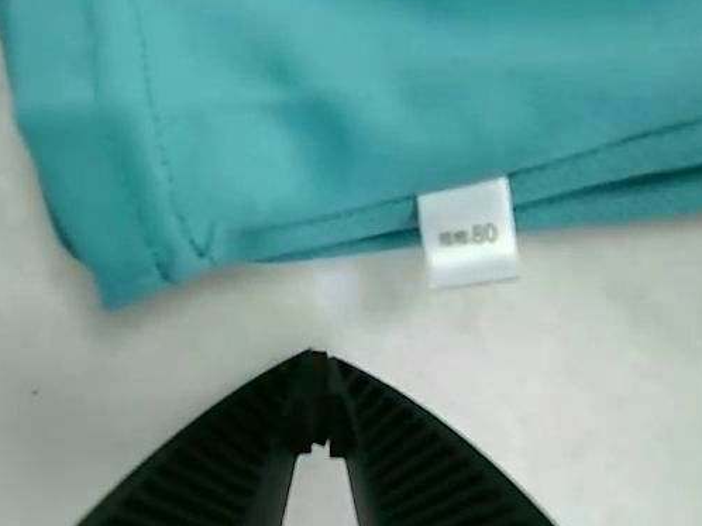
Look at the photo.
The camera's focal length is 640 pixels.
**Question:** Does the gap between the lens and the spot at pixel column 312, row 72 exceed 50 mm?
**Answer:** Yes

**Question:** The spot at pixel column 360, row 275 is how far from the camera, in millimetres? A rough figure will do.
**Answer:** 120 mm

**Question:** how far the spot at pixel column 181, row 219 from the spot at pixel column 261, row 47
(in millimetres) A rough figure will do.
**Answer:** 32 mm

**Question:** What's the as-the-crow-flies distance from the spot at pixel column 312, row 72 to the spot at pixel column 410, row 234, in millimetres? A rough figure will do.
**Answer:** 32 mm

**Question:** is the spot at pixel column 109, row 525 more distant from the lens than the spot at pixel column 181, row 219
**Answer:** No

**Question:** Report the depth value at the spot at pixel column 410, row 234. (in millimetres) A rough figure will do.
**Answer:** 114 mm

